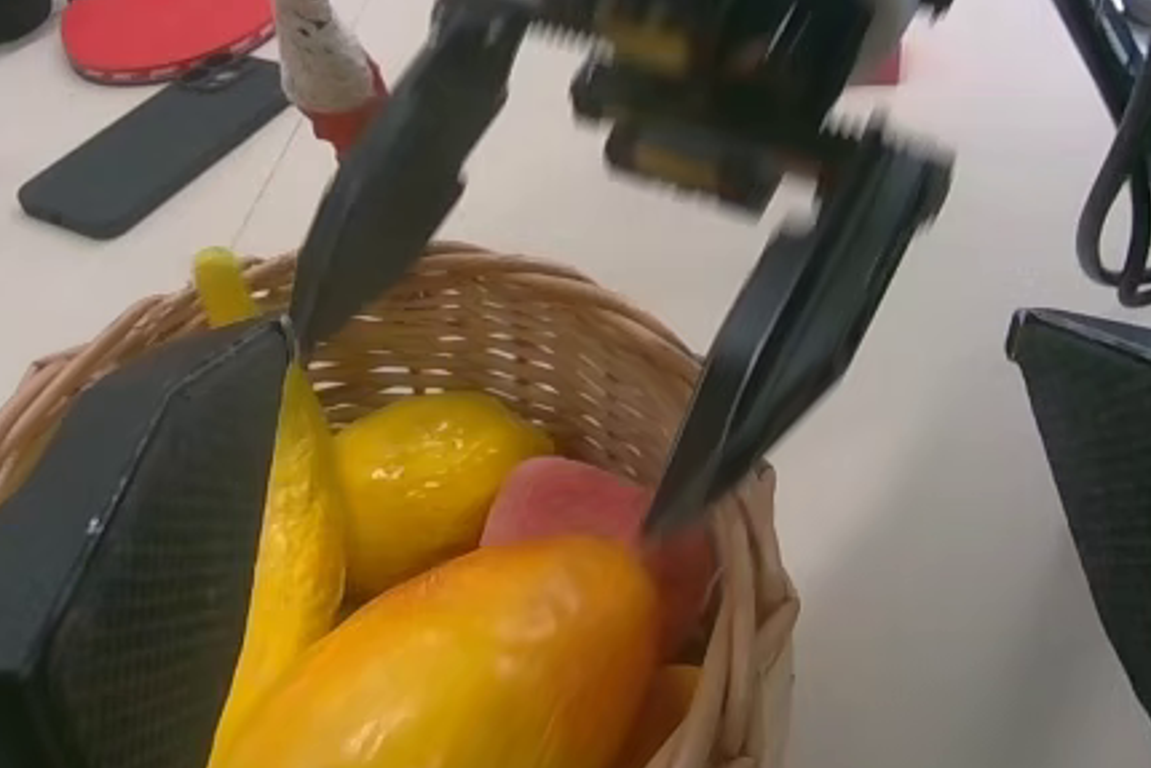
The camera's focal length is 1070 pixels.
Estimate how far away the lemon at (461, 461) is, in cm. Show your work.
Actual size ≈ 5.6 cm
Edges: (346, 517), (534, 427)
Size in pixels = √((534 - 346)² + (517 - 427)²) = 208 px
Depth = focal length × actual size / size in pixels = 1070 × 5.6 / 208 = 28.8 cm
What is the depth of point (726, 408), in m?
0.15
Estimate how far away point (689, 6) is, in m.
0.16
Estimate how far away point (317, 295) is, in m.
0.20
